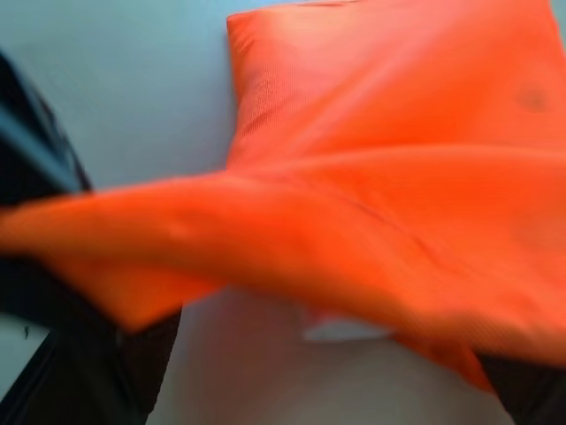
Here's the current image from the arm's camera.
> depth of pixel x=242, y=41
The depth is 139 millimeters.
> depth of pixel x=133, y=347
The depth is 62 millimeters.
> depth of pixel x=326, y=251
The depth is 70 millimeters.
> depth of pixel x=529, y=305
The depth is 67 millimeters.
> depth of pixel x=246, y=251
The depth is 64 millimeters.
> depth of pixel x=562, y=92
The depth is 131 millimeters.
